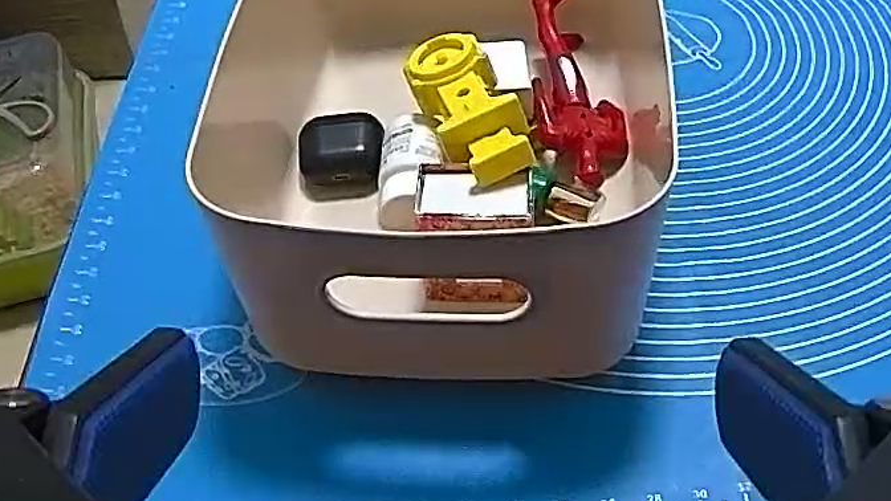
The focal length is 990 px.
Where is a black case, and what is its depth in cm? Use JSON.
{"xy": [338, 151], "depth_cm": 53.7}
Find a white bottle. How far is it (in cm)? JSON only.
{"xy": [405, 161], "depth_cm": 51.2}
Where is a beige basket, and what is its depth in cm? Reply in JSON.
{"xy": [248, 94], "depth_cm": 49.0}
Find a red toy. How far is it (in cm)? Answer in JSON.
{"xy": [574, 94], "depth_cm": 55.6}
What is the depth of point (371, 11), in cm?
63.9
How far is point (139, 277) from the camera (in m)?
0.506
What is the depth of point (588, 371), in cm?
43.5
